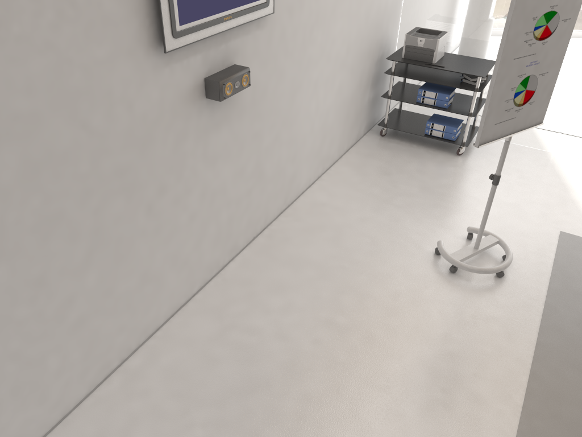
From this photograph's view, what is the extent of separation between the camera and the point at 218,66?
2.92 m

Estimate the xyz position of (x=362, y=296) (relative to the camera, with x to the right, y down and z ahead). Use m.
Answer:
(0.49, 0.53, 3.47)

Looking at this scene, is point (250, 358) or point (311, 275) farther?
point (311, 275)

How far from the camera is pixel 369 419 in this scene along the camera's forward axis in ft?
8.84

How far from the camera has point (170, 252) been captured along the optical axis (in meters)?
3.05

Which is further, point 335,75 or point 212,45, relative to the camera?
point 335,75

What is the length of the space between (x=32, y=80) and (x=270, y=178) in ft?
7.13

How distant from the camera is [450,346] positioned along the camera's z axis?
3119 mm

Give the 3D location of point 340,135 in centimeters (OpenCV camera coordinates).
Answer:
(49, -82, 497)

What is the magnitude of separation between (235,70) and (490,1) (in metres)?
3.27

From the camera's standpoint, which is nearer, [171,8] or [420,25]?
[171,8]

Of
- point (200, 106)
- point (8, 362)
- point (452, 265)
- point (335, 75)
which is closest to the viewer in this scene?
point (8, 362)

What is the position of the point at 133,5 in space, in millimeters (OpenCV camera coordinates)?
(-701, -947, 2249)

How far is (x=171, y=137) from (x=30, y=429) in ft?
5.32

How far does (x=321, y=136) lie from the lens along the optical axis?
4.55 meters

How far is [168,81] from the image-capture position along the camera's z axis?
102 inches

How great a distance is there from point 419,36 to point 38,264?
13.7 ft

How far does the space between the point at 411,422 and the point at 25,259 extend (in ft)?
6.78

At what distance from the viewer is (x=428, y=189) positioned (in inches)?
184

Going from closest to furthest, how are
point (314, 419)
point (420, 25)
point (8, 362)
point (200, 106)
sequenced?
point (8, 362)
point (314, 419)
point (200, 106)
point (420, 25)

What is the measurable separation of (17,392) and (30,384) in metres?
0.07

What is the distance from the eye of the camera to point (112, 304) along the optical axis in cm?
273

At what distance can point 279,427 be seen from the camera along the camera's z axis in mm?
2644
